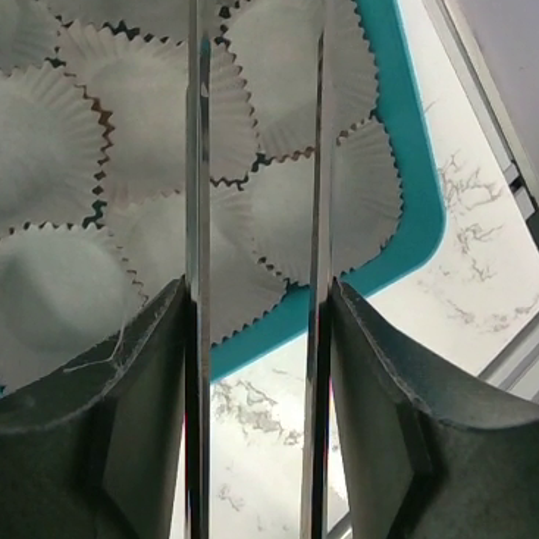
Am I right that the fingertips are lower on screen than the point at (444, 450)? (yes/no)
No.
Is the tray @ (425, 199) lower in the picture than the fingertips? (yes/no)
No.
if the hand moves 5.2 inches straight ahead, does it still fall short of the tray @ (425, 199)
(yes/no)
no
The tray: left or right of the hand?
Horizontally, the tray is offset from the gripper to the right.
